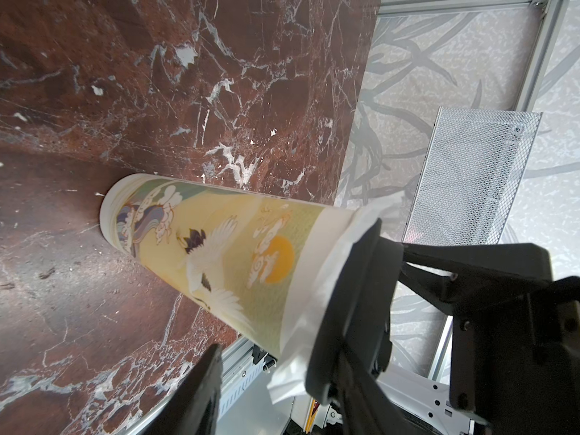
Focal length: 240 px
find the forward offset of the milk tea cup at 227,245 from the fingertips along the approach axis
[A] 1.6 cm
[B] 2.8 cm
B

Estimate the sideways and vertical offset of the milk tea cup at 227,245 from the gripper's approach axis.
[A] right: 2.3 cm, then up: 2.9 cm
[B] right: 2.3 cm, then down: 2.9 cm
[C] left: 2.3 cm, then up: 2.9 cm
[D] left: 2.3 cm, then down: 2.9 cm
C

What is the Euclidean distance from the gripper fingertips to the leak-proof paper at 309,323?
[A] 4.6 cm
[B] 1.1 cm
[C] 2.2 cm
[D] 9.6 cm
C

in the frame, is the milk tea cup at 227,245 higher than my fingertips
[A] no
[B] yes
B

